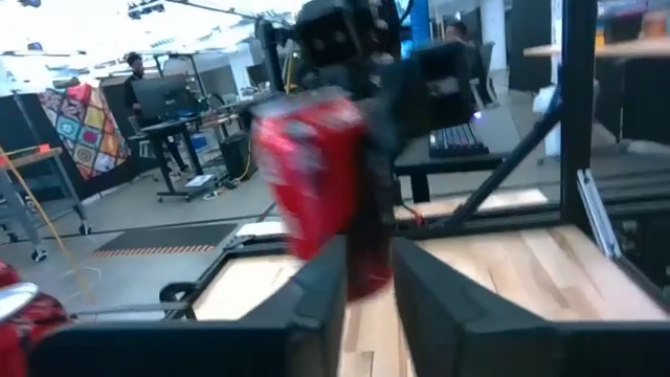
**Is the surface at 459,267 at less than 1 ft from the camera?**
No

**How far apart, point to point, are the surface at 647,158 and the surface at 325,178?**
About 11.5 ft

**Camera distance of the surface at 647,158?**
About 8.7 ft

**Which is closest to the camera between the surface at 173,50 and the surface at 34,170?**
The surface at 34,170

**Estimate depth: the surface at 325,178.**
About 0.6 ft

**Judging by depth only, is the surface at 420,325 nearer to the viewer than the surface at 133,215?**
Yes

